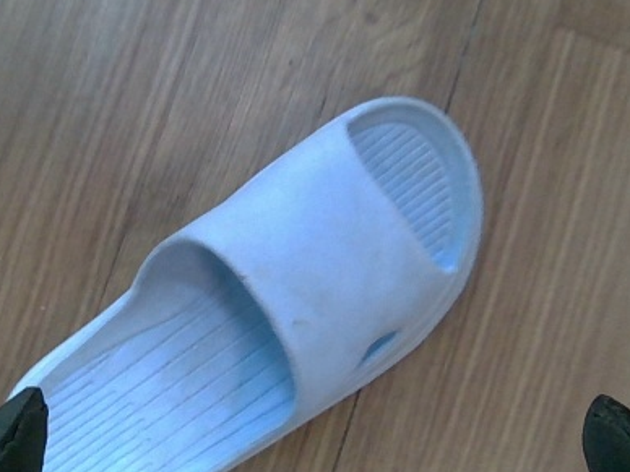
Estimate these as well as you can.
1. What's the camera's distance to the strap at (296, 261)?
0.233 m or so.
2. If you measured straight from the point at (595, 83) to the strap at (296, 261) with a ruler, what would you get?
Straight line: 0.188 m.
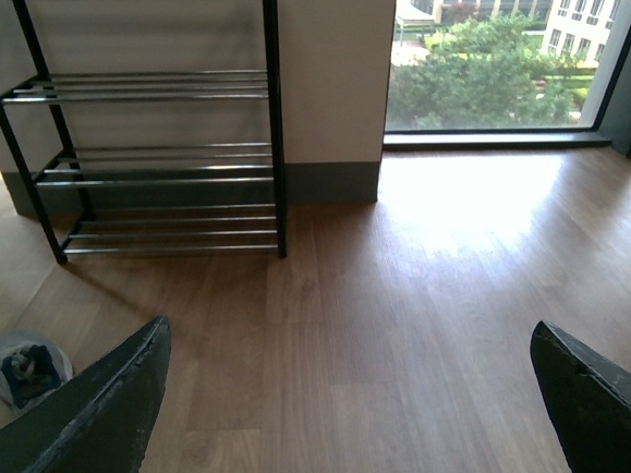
3. What's the camera's distance to the point at (388, 214)?
1.129 m or so.
4. If you measured straight from the point at (453, 237) to the point at (129, 397) with a ruler, what would you get?
Straight line: 1.025 m.
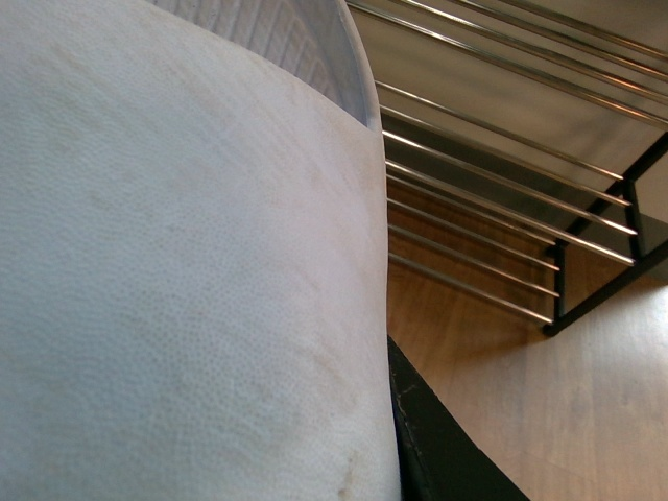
5. What's the camera's distance to the point at (401, 447)?
0.063 m or so.
6. If you measured straight from the point at (401, 447) to the point at (294, 284) with a ruler, what would you get?
Straight line: 0.030 m.
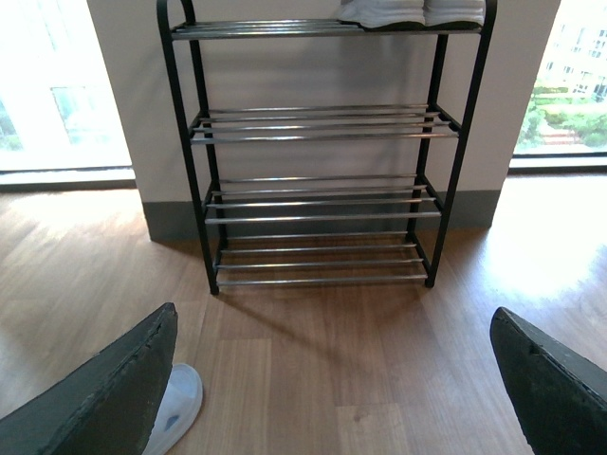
7. What's the camera's distance to the point at (520, 232)?
1.028 m or so.
8. If you measured straight from the point at (361, 179) to the point at (418, 276) with a ruler, what would you get?
Straight line: 0.280 m.
